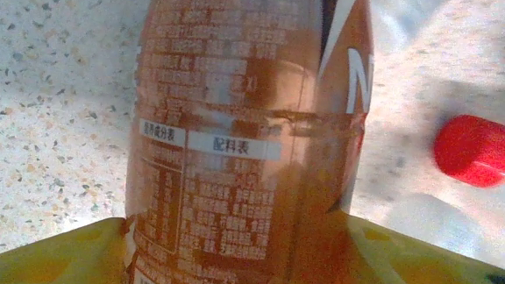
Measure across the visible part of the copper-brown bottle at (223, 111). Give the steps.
Physical size ≈ 5.2 cm
Edge pixels: (137, 103), (363, 124)
Size in pixels = √((363 − 137)² + (124 − 103)²) = 227 px
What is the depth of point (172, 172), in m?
0.071
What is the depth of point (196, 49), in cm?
6.9
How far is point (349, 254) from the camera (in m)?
0.078
